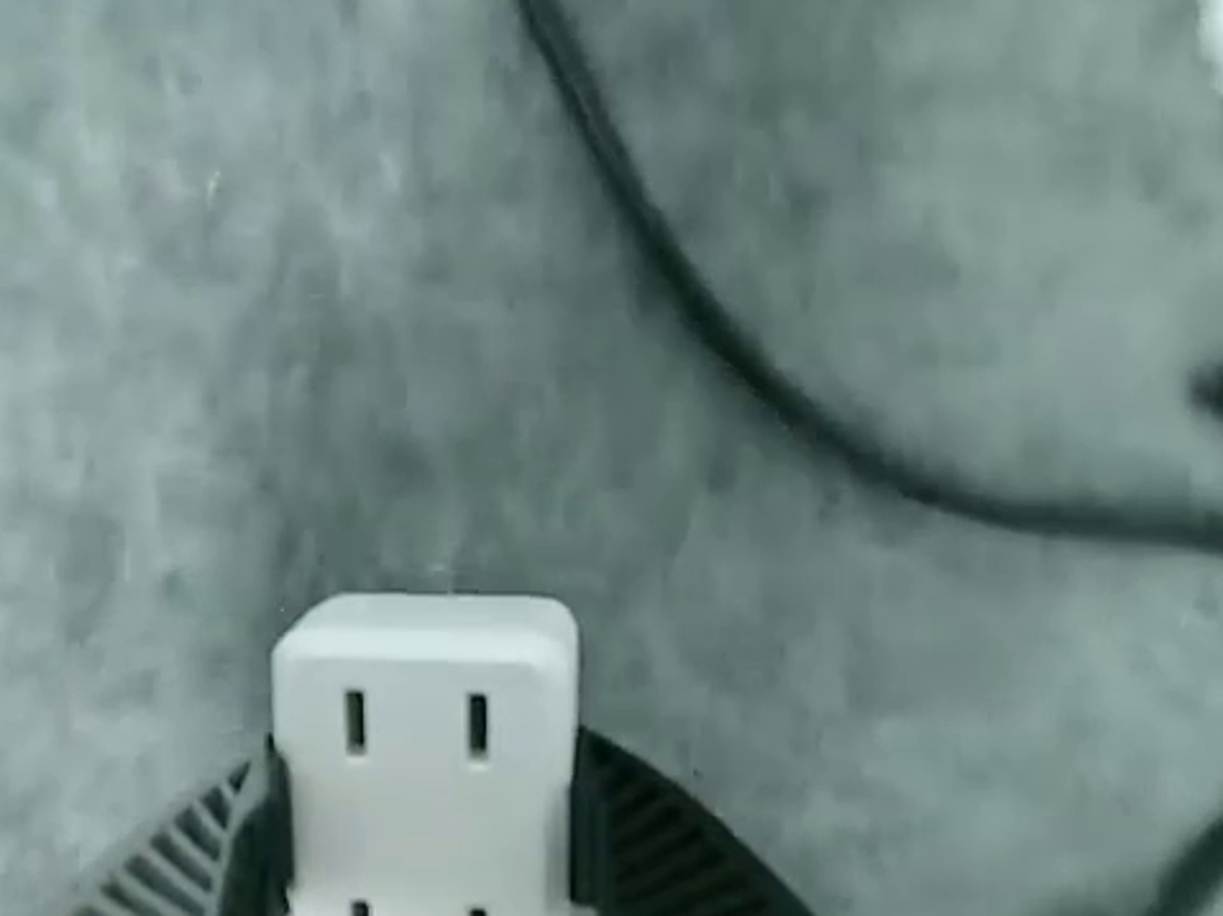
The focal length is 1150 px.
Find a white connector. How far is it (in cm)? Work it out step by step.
Pixel: (423, 710)
Edge pixels: (295, 857), (566, 857)
Apparent span = 566 − 295 = 271 px
Actual span ≈ 2.7 cm
Depth = focal length × actual span ÷ apparent span = 1150 × 2.7 ÷ 271 = 11.5 cm
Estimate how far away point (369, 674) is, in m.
0.111
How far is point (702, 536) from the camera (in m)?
0.133
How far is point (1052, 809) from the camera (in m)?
0.145
